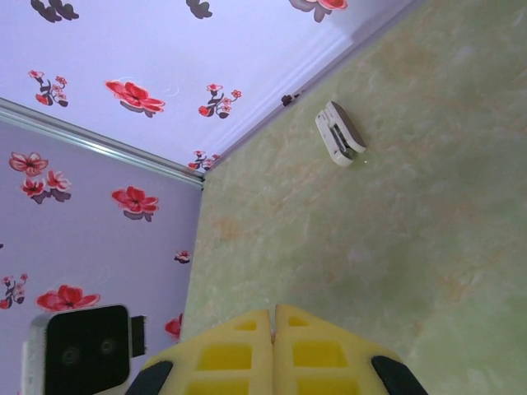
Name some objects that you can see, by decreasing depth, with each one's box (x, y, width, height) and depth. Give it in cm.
1. white plastic device: [315, 101, 51, 66], 42.3 cm
2. white plastic device: [20, 310, 113, 85], 15.1 cm

